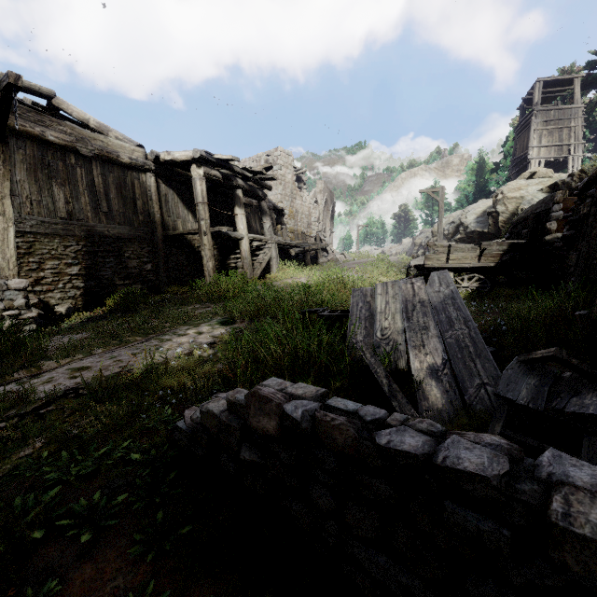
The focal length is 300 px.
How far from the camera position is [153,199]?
435 inches

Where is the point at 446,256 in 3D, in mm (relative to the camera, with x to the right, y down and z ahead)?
(4245, -1192, 8570)

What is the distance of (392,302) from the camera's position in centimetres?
416

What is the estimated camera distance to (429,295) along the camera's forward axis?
3971mm

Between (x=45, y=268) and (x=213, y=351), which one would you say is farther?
(x=45, y=268)

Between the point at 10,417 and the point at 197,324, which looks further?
the point at 197,324

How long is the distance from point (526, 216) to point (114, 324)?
1445 cm

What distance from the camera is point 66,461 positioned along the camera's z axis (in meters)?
2.25

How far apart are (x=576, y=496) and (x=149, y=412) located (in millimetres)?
3007

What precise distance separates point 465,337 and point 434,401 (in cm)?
90

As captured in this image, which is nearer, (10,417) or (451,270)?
(10,417)

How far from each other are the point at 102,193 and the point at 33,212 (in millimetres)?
2051

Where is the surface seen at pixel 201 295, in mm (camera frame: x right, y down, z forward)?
(-2743, -92, 8398)

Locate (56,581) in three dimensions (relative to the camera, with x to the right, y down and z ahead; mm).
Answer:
(-1156, 1352, 1426)

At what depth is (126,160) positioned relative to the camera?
10.1m

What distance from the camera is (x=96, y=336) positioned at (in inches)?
203

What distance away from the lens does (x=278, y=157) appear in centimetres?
2653

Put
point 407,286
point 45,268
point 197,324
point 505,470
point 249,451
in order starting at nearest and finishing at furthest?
point 505,470 → point 249,451 → point 407,286 → point 197,324 → point 45,268

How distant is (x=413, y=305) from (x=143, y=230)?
10.00 meters

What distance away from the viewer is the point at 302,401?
146 cm

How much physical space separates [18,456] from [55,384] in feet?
4.34

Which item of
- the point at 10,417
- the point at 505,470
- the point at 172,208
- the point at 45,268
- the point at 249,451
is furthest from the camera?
the point at 172,208

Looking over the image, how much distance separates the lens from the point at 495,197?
19.7m
